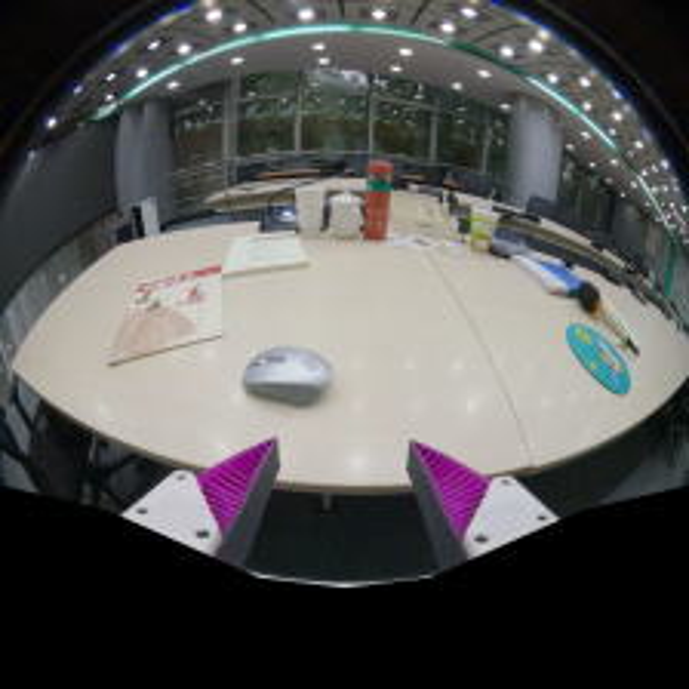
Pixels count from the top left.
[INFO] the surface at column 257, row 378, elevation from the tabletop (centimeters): 2.4
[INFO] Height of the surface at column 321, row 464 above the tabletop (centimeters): 0.0
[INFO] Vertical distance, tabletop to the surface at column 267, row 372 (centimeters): 2.9
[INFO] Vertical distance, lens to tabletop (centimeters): 23.2
